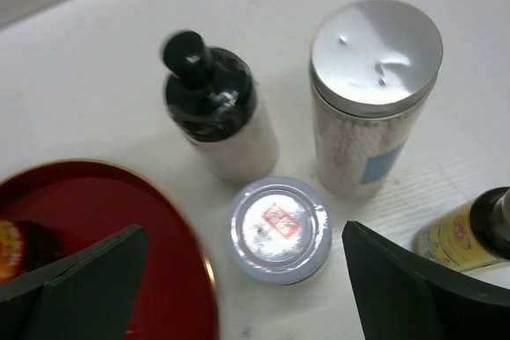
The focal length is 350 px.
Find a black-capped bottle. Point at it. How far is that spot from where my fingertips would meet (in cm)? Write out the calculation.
Where the fingertips would meet: at (243, 231), depth ≈ 14.9 cm
Black-capped bottle: at (213, 102), depth ≈ 20.6 cm
Ahead = object depth − fingertip depth = 20.6 − 14.9 = 5.7 cm
Right of the fingertips ≈ -2.0 cm
Down from the fingertips ≈ -6.9 cm
Total distance = √(ahead² + right² + down²) = √(5.7² + (-2.0)² + (-6.9)²) = 9.2 cm
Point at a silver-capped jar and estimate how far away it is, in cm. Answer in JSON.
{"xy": [377, 51], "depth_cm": 15.4}
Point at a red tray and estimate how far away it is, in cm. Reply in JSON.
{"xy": [87, 200], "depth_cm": 32.9}
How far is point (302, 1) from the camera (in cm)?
35.5
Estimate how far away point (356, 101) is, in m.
0.152
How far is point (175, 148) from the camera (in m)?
0.331
